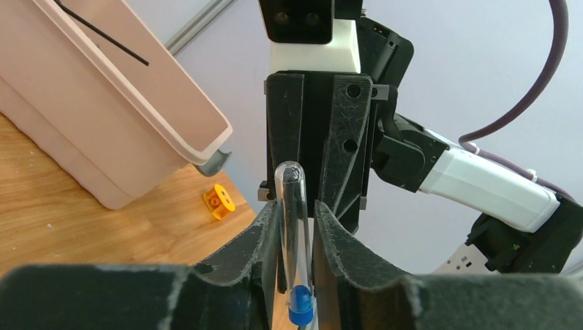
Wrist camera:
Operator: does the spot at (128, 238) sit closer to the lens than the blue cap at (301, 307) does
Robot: no
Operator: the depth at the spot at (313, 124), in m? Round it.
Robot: The camera is 0.20 m from the spot at (313, 124).
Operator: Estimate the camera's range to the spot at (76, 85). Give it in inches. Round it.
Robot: About 13 in.
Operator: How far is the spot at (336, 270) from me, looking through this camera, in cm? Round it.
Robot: About 7 cm from the camera.
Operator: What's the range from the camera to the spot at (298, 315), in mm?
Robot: 143 mm from the camera.
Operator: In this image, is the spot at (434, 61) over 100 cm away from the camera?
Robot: no
